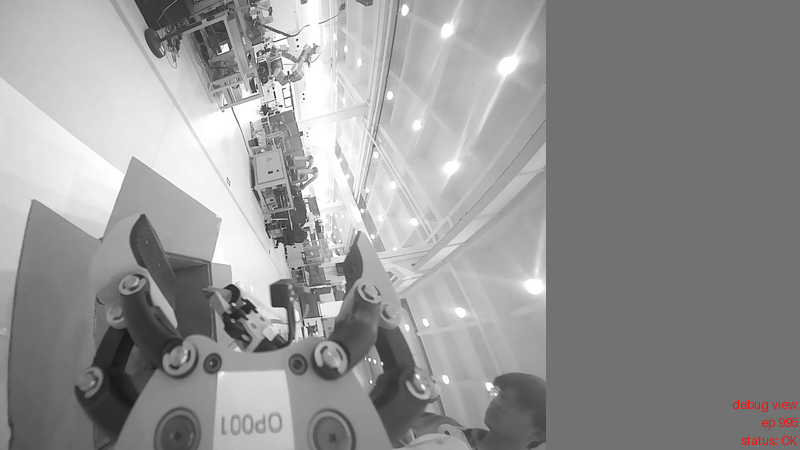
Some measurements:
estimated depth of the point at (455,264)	17.6 ft
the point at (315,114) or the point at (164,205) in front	the point at (164,205)
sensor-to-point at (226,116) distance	12.9 ft
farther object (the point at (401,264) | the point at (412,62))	the point at (401,264)
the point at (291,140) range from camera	19.4 ft
